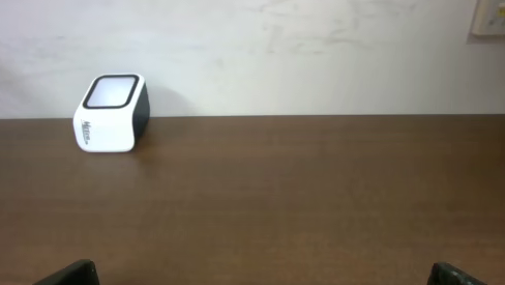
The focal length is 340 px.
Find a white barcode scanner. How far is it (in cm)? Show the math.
Position in the image: (111, 118)
Endpoints: (75, 112), (149, 112)
Size in the image = 149 - 75 = 74 px
True size: about 11.4 cm
Distance = focal length * true size / size in the image = 340 * 11.4 / 74 = 52.4 cm
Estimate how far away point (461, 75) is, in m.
0.585
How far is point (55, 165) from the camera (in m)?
0.486
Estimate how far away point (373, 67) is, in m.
0.583
